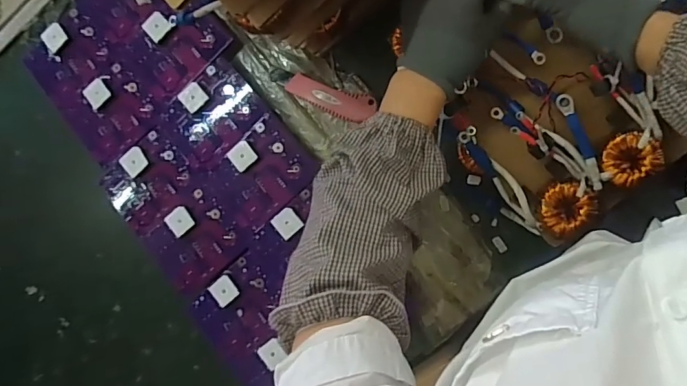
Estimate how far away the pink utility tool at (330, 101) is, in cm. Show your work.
Opposite edges: (284, 85), (374, 114)
True span across the line of sight ≈ 12.0 cm
Span in the image = sqrt((374 - 284)^2 + (114 - 85)^2) = 95 px
Focal length ≈ 460 px
Depth = focal length * true span / span in the image = 460 * 12.0 / 95 = 58.1 cm
